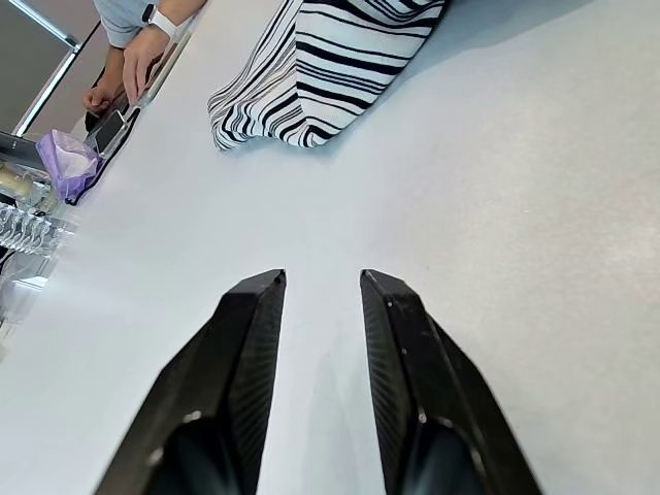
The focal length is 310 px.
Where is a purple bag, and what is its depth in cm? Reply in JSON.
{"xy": [64, 162], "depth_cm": 54.5}
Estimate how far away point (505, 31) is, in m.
0.152
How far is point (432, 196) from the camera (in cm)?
14.1
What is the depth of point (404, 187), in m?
0.152
